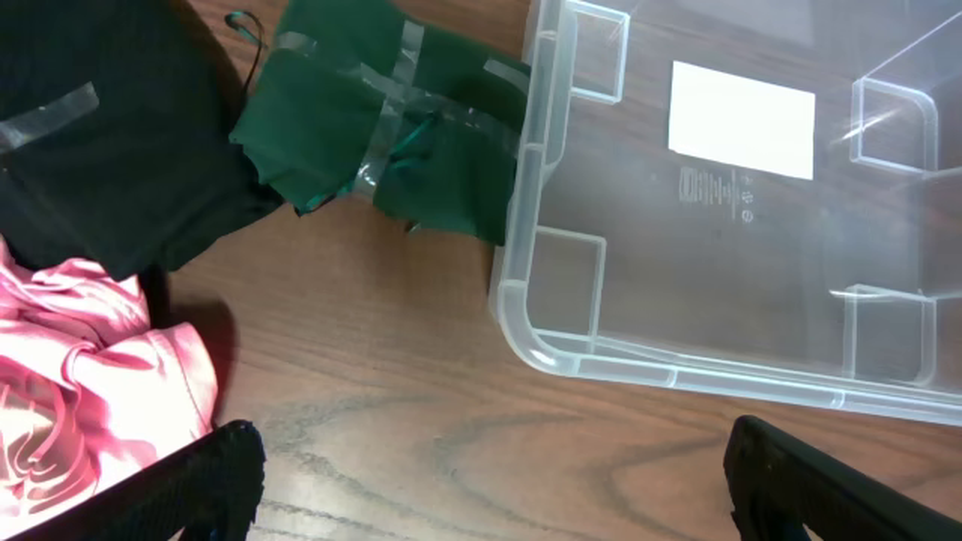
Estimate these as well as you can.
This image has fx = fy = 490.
Measured at the fingertips, my distance to the black garment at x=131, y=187 is 246 mm.
Along the tool axis, the pink cloth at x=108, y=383 sits beyond the tool tip by 114 mm.
For alignment with the pink cloth, the direction of travel is left.
